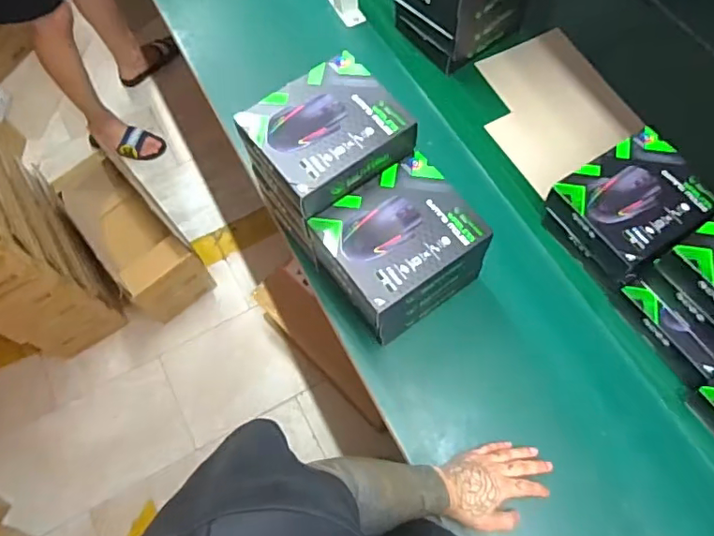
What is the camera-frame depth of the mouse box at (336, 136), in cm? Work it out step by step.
Edges: (261, 174), (388, 92)
True size across the line of sight ≈ 19.9 cm
Apparent size = √((388 - 261)² + (174 - 92)²) = 151 px
Focal length ≈ 540 px
Depth = focal length · true size / apparent size = 540 · 19.9 / 151 = 71.2 cm
